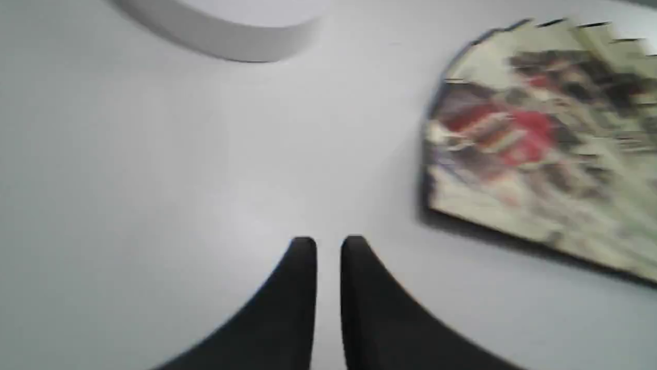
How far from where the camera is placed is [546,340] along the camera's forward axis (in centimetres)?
28.5

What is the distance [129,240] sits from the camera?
0.733ft

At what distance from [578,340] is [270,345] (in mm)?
285

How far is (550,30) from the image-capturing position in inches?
18.64

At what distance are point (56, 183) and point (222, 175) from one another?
0.258 ft

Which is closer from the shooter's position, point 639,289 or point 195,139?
point 195,139

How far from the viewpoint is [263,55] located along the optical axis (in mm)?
301

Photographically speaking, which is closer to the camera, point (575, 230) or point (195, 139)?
point (195, 139)

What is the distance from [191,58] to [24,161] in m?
0.11

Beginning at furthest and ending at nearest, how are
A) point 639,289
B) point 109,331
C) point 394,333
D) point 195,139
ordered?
point 639,289, point 195,139, point 109,331, point 394,333

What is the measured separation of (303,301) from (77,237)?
0.17 metres

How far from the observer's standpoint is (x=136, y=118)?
0.831 ft

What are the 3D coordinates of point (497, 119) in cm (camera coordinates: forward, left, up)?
(35.9, -13.0, 5.1)

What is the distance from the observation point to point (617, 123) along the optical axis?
42.8cm

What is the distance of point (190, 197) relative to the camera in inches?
9.61

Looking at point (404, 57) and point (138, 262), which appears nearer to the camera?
point (138, 262)

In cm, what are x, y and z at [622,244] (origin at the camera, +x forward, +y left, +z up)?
(35.3, -21.7, -4.4)

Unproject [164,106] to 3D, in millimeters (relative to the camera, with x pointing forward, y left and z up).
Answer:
(263, 93, 45)

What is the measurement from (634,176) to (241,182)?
343 millimetres

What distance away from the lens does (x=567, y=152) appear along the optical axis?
1.241ft

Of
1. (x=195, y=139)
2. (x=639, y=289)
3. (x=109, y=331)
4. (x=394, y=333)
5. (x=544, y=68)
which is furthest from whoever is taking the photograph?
(x=544, y=68)

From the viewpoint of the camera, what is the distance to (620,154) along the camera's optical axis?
41.2 centimetres

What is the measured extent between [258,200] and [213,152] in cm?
3.8
